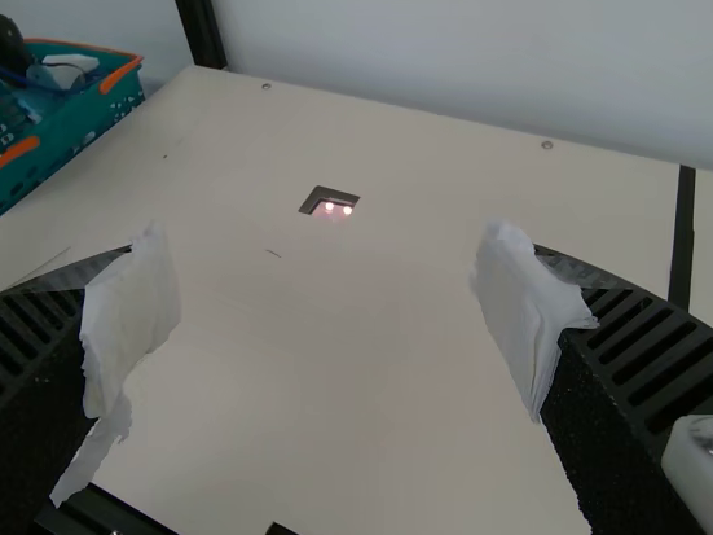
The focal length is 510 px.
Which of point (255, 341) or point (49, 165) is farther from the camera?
point (49, 165)

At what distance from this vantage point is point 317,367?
0.491 m

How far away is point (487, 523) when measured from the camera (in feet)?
1.297

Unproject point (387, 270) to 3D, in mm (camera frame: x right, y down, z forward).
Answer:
(34, 3, 558)

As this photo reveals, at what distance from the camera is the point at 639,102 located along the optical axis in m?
0.640

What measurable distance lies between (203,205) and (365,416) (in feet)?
1.143

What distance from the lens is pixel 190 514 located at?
41.4cm

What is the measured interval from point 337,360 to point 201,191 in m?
0.315

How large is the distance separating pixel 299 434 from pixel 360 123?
0.454 m

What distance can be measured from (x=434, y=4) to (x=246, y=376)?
53.1cm

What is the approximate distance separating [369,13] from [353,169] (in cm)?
23.9

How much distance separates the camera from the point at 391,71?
2.515ft

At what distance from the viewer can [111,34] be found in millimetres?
965

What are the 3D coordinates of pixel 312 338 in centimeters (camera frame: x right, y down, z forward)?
(-4.4, 7.1, 51.1)

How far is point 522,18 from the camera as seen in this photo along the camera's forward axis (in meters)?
0.631

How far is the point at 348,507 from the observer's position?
41.1 centimetres

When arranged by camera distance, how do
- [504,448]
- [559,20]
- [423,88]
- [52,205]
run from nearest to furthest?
1. [504,448]
2. [559,20]
3. [52,205]
4. [423,88]

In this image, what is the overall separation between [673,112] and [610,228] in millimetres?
197

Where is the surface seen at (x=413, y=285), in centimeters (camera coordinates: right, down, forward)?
(6.0, 1.9, 54.3)

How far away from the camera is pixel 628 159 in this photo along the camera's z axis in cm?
64.1

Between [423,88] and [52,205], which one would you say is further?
[423,88]

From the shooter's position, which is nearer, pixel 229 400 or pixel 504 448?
pixel 504 448

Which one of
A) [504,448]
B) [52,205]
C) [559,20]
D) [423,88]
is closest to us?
[504,448]
